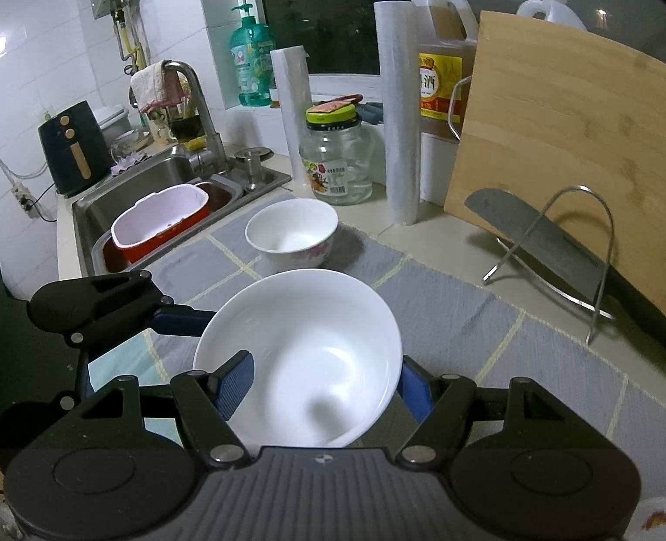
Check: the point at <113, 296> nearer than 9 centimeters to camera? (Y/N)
N
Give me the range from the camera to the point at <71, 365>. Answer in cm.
about 11.0 centimeters
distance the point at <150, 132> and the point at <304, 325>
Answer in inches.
about 50.6 inches
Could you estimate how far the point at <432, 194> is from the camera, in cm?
about 47.1 centimeters
